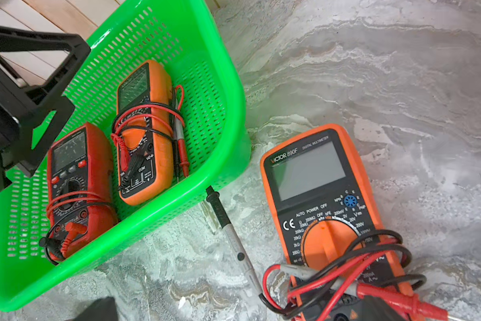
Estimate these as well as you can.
Suppose a depth sensor read the Victor multimeter @ 320,213 as exactly as far away as the red multimeter @ 80,182, and the reading for the red multimeter @ 80,182 was accurate. Was the reading for the Victor multimeter @ 320,213 too high or too low?
Answer: Too high.
Is the Victor multimeter @ 320,213 in the direction the gripper goes when it moves right in the camera image?
Answer: Yes.
Suppose the image were accidentally flipped horizontally. Would the red multimeter @ 80,182 then show up to the right or left of the Victor multimeter @ 320,213?
Answer: Right.
When rendering a z-buffer whose values increase with distance from the camera, which has the smaller value, the red multimeter @ 80,182 or the Victor multimeter @ 320,213?
Answer: The Victor multimeter.
After a quarter turn to the right, which edge would the red multimeter @ 80,182 be closer to, the top or bottom?
Answer: Top.
